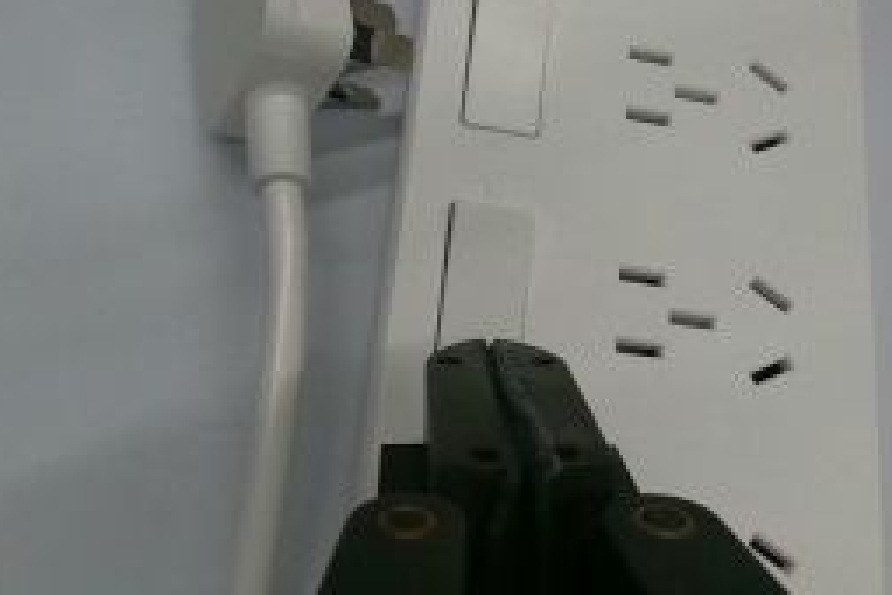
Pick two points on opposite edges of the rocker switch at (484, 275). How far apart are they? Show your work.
Physical size ≈ 1.4 cm
Endpoints: (446, 272), (530, 280)
Size in pixels = √((530 − 446)² + (280 − 272)²) = 84 px
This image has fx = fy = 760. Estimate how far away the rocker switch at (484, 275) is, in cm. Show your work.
Distance from the camera = focal length × physical size / size in pixels = 760 × 1.4 / 84 = 12.7 cm
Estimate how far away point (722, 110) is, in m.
0.139
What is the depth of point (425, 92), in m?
0.132
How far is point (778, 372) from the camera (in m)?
0.128
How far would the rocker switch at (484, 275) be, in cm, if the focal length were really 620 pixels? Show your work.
Distance from the camera = focal length × physical size / size in pixels = 620 × 1.4 / 84 = 10.3 cm
